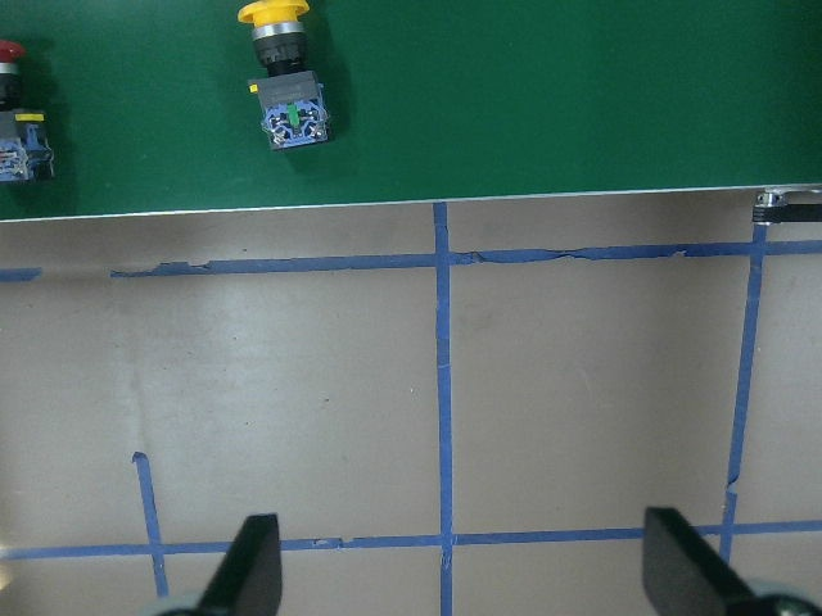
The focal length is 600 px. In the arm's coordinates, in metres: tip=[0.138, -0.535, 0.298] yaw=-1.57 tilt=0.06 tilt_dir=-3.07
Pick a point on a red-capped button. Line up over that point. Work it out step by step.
Red-capped button: at (13, 51)
Where the gripper would land: (428, 315)
Gap right in the picture ≈ -0.239 m
Gap up in the picture ≈ 0.177 m
Picture right, in the arm's axes = (cos(yaw), sin(yaw)) = (cos(-1.57), sin(-1.57)) = (0.001, -1.000)
Picture up, in the arm's axes = (-sin(yaw), cos(yaw)) = (1.000, 0.001)
Move = gap right × picture right + gap up × picture up = -0.239 × (0.001, -1.000) + 0.177 × (1.000, 0.001) = (0.177, 0.239) m
New position = tip + move = (0.138, -0.535) + (0.177, 0.239) = (0.315, -0.296) m
Length of the move = √(0.177² + 0.239²) = 0.297 m
Lined up already (within 0.02 m)? 0.297 ≥ 0.02, so no
